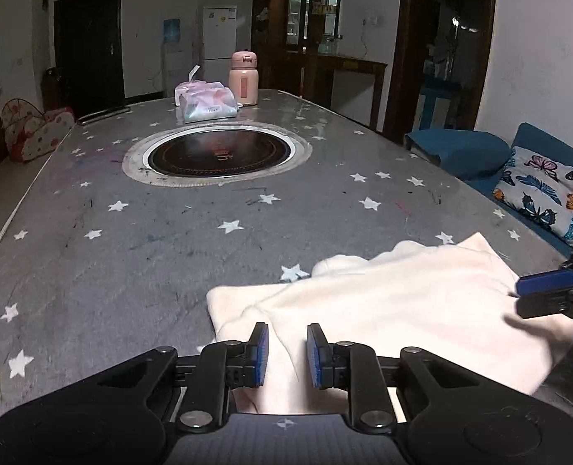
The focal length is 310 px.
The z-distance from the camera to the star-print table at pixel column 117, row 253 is 0.26 m.
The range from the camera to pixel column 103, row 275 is 0.24 m.
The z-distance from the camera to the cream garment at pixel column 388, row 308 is 0.19 m.
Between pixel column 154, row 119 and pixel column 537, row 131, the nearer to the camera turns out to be pixel column 154, row 119.
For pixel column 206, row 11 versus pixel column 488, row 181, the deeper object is pixel column 206, row 11.
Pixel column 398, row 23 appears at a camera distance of 1.97 m.
